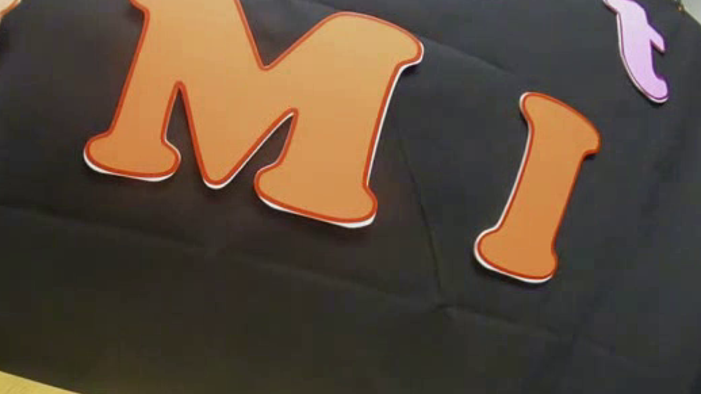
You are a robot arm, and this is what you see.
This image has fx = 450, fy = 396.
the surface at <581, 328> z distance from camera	24.5 in
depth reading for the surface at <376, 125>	20.0 in
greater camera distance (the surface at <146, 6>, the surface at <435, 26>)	the surface at <435, 26>
